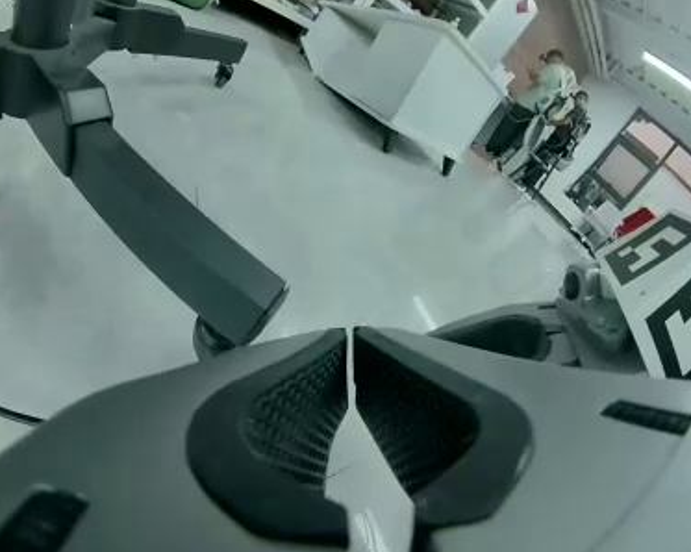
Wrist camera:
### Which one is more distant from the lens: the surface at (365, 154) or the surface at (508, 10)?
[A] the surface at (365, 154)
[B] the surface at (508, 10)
[B] the surface at (508, 10)

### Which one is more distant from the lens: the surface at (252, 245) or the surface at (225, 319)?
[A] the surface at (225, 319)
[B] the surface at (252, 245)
[B] the surface at (252, 245)

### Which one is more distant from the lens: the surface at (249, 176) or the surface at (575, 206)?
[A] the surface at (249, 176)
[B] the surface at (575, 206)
[B] the surface at (575, 206)

